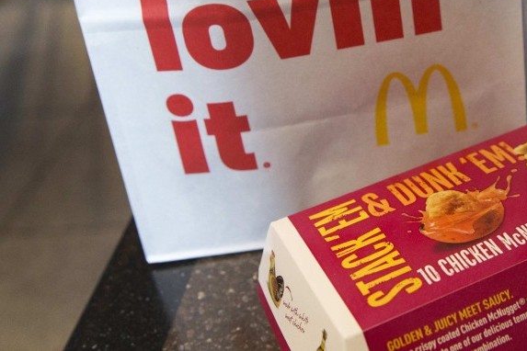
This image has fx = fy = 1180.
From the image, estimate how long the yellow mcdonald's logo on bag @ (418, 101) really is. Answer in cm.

5.3 cm

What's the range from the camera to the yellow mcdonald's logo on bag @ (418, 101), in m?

0.726 m

